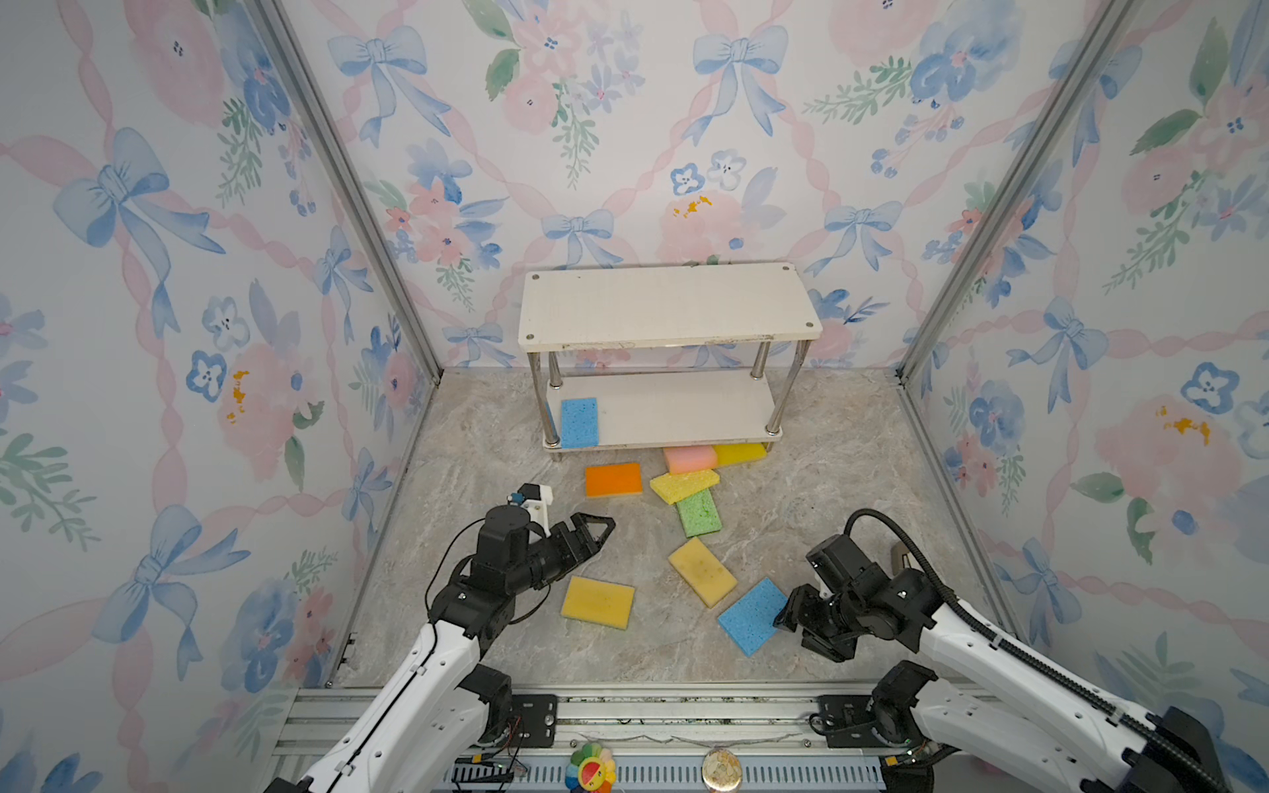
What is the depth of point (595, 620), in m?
0.851
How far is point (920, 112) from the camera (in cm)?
82.4
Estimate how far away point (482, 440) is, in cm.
110.0
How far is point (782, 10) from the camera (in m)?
0.727
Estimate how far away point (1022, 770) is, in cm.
52.5
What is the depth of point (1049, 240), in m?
0.839
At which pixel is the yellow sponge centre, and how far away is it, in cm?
(701, 570), 89.3 cm
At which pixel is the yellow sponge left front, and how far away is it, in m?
(609, 604), 0.856 m
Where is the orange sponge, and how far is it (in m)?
(606, 480), 1.029 m
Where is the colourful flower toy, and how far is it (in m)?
(592, 768), 0.704 m
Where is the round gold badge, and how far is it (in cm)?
(722, 770), 71.2 cm
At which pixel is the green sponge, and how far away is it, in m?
(698, 513), 0.967 m
